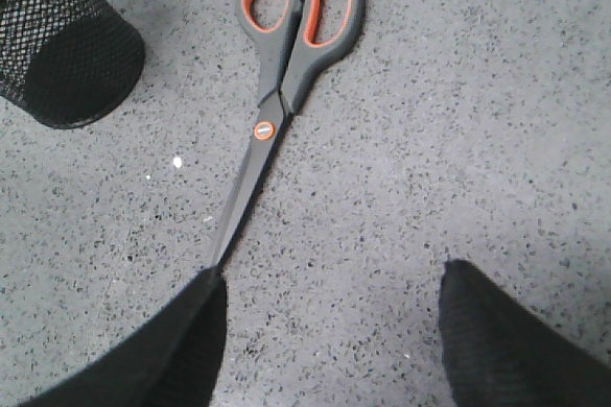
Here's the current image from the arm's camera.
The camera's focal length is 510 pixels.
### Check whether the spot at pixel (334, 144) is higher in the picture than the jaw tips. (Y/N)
Y

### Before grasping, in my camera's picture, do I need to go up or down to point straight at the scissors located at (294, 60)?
up

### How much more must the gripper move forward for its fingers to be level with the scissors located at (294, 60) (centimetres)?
18.6 cm

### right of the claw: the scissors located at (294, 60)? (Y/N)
N

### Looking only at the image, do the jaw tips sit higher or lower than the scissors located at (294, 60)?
lower

